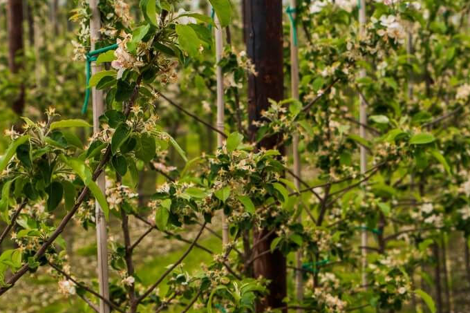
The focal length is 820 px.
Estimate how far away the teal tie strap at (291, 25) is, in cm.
407.0
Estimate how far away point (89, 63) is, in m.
2.357
